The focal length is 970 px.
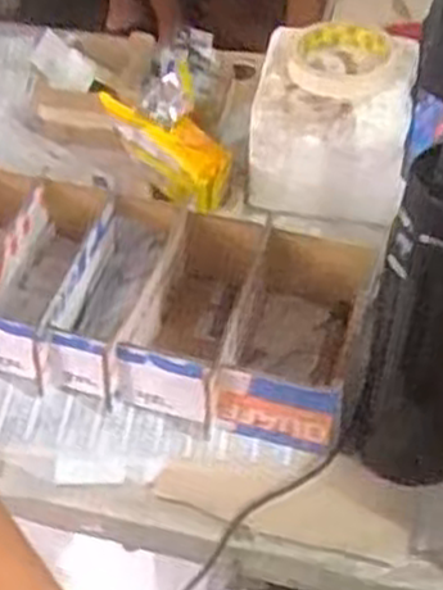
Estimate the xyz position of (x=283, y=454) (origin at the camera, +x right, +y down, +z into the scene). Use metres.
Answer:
(0.046, 0.121, 0.728)

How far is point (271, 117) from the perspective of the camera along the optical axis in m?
0.867

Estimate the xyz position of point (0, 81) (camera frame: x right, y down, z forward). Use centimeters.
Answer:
(-25.5, -24.6, 112.0)

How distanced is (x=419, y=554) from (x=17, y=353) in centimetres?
32.9

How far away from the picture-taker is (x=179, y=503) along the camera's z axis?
0.689 metres

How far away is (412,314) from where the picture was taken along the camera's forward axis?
66.5cm

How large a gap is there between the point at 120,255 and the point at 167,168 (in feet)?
0.360

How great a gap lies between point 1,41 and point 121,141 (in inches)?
10.80

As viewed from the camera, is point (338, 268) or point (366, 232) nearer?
point (338, 268)

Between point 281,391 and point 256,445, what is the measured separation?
2.69 inches

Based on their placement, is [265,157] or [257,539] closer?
[257,539]

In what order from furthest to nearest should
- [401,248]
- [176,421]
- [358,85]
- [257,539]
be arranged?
1. [358,85]
2. [176,421]
3. [257,539]
4. [401,248]

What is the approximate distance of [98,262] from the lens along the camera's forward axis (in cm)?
81.4

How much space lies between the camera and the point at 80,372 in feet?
2.419

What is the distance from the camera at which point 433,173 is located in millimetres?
541

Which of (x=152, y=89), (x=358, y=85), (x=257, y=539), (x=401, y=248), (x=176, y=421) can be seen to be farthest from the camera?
(x=152, y=89)

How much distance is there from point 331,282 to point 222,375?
0.156 metres

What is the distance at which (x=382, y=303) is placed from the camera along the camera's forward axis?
68.2cm

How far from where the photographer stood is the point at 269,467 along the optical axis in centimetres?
70.6

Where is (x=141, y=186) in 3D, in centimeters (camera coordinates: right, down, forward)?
(-7.8, -10.5, 94.5)

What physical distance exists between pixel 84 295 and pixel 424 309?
285mm

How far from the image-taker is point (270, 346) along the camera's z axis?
787 millimetres

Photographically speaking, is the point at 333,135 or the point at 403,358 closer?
the point at 403,358
